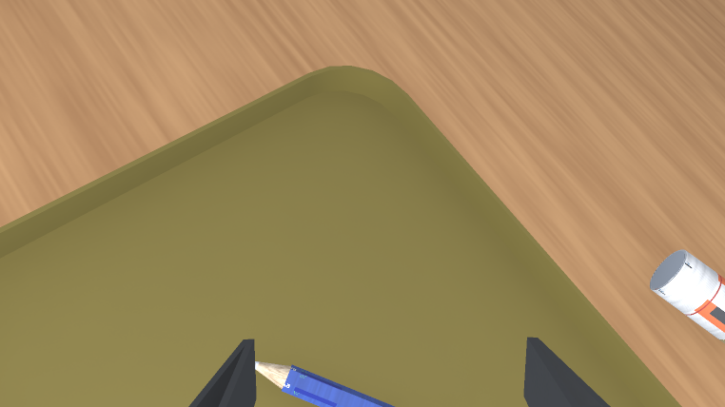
> Is the closest approach of the TCP's axis to the point at (141,362) within 5 centimeters?
nope
> How far in front of the tool tip does the battery at pixel (712,301) sit along the gripper's pointing direction, ignoring sideways offset?
Still 12.8 centimeters.
> Operator check: the battery at pixel (712,301) left or right of TCP?
Right, no doubt.
> How far to go forward till I'm level with the point at (50,55)?
The point at (50,55) is 16.5 centimeters ahead.
> Across and up/down, how far is the point at (50,55) from where the TCP is pointing?
About 16.0 centimeters left and 7.7 centimeters up.
